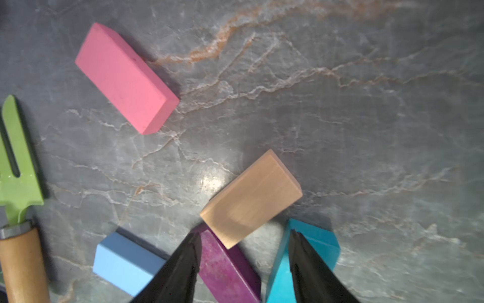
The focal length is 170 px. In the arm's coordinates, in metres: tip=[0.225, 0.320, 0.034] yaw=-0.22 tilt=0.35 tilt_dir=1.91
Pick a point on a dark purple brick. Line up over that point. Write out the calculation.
Dark purple brick: pixel (227, 268)
Where the gripper would land: (246, 232)
Offset right in the picture ~ -0.014 m
Offset up in the picture ~ -0.027 m
Picture right, in the arm's axes = (cos(yaw), sin(yaw)) = (cos(-0.22), sin(-0.22)) = (0.976, -0.218)
Picture up, in the arm's axes = (-sin(yaw), cos(yaw)) = (0.218, 0.976)
Move = offset right * picture right + offset up * picture up = -0.014 * (0.976, -0.218) + (-0.027) * (0.218, 0.976) = (-0.020, -0.023) m
Goal = tip + move = (0.225, 0.320) + (-0.020, -0.023) = (0.205, 0.297) m
Distance to move = sqrt((-0.020)**2 + (-0.023)**2) = 0.030 m
Lined up before moving (within 0.02 m)? 0.030 >= 0.02, so no
